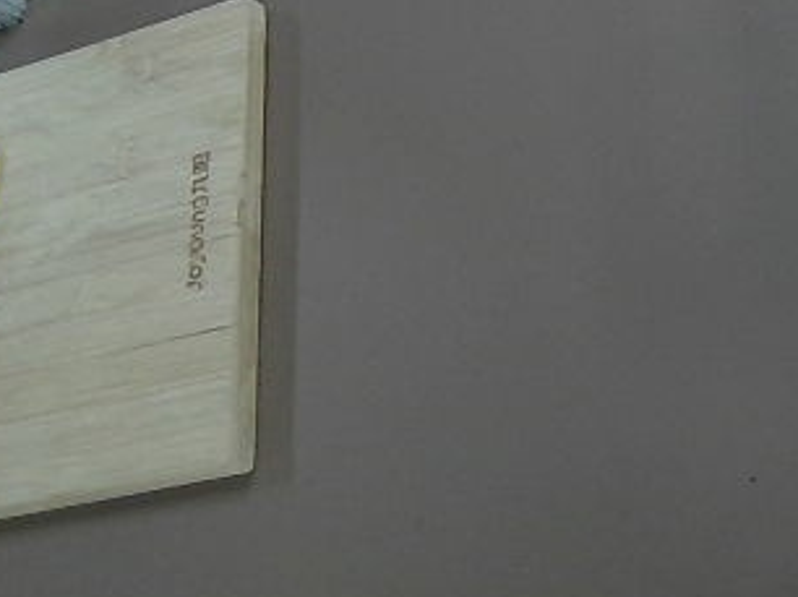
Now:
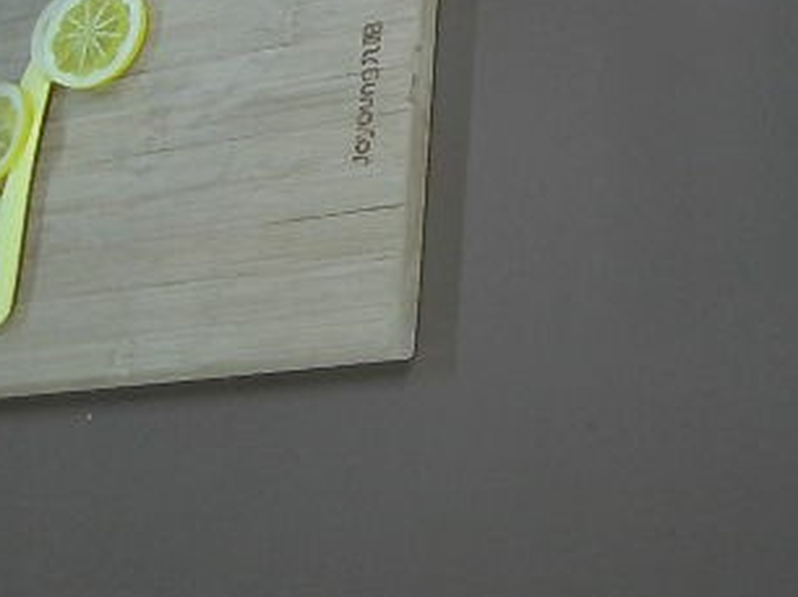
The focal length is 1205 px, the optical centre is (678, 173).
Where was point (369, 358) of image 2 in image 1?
[208, 476]
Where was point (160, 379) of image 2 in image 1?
[14, 513]
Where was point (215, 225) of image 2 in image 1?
[60, 359]
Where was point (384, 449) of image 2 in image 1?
[230, 562]
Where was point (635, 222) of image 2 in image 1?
[451, 324]
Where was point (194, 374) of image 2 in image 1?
[46, 505]
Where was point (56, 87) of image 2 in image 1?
out of view
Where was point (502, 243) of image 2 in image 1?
[331, 353]
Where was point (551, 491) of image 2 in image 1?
[385, 587]
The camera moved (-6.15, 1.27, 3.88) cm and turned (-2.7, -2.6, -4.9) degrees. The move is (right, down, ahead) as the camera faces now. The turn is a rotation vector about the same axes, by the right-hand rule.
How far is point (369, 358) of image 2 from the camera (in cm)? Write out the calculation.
In image 1: (208, 476)
Lens distortion: small
With the camera's turn undone = (208, 476) rotated by (2.7, 2.6, 4.9) degrees = (253, 374)
Disparity in x = 253 - 369 = -116 px
Pixels from centre = 253 - 678 = -425 px
Depth = (focal length * move right - pixels from centre * move ahead) / disparity = (1205 * (-6.15) - (-425) * 3.88) / (-116) = (-7410.75 - (-1649)) / (-116) = -5761.75 / (-116) = 49.7 cm
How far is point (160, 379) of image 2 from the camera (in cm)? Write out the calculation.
In image 1: (14, 513)
Lens distortion: small
With the camera's turn undone = (14, 513) rotated by (2.7, 2.6, 4.9) degrees = (67, 392)
Disparity in x = 67 - 160 = -93 px
Pixels from centre = 67 - 678 = -611 px
Depth = (focal length * move right - pixels from centre * move ahead) / disparity = (1205 * (-6.15) - (-611) * 3.88) / (-93) = (-7410.75 - (-2370.68)) / (-93) = -5040.07 / (-93) = 54.2 cm
